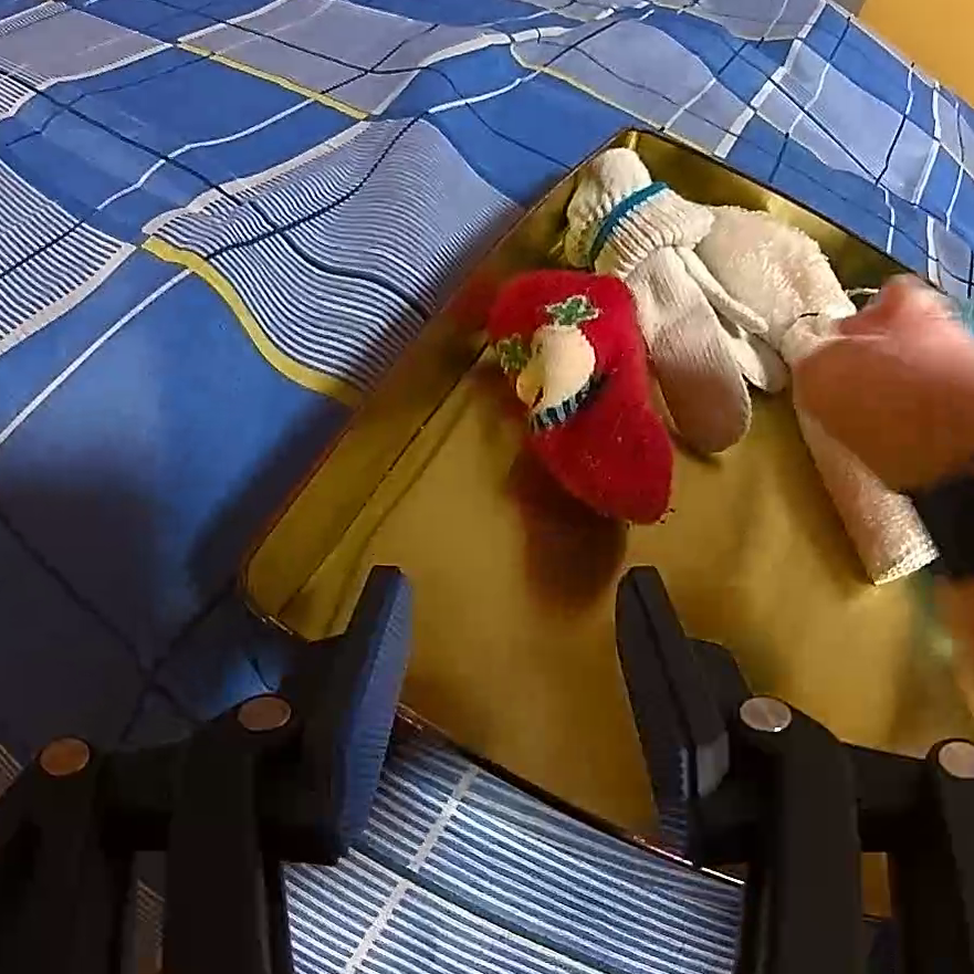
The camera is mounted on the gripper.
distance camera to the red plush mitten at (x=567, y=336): 8.2 inches.
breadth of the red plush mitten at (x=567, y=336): 1.5 inches.
